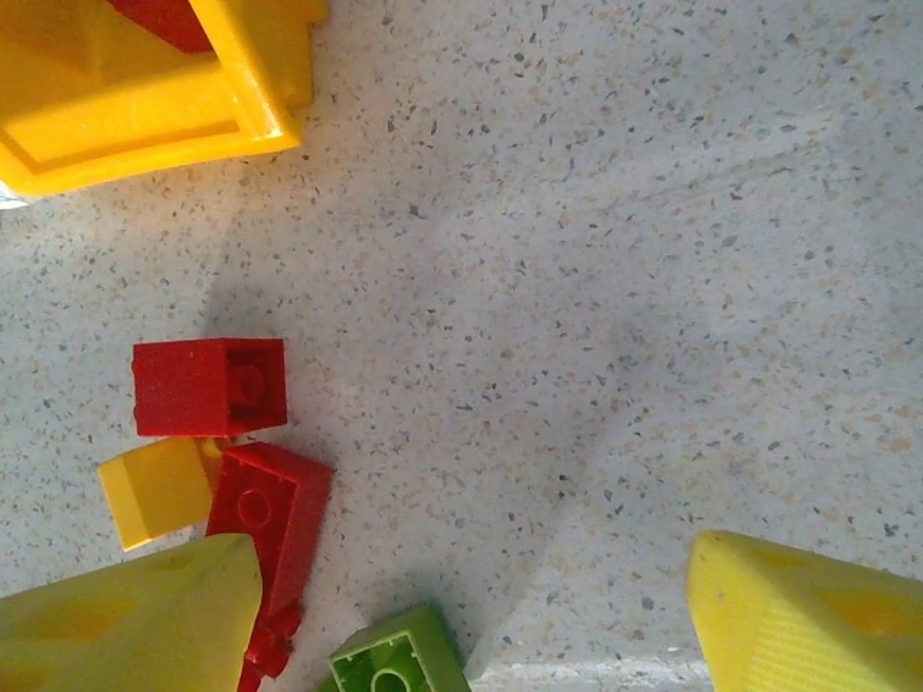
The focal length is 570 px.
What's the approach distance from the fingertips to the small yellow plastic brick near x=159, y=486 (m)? 0.084m
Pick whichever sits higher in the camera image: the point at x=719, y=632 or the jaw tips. The jaw tips
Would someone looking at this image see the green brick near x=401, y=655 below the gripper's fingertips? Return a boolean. True
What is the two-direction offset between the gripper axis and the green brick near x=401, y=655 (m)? Left 0.021m and down 0.087m
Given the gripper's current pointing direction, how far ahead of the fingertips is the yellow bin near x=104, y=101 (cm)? 12.3cm
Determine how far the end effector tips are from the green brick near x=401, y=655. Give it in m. 0.100m
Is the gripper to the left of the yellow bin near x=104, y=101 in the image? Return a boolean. False
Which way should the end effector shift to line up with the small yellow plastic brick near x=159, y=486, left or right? Left
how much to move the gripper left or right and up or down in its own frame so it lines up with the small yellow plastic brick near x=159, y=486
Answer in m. Left 0.107m and down 0.055m
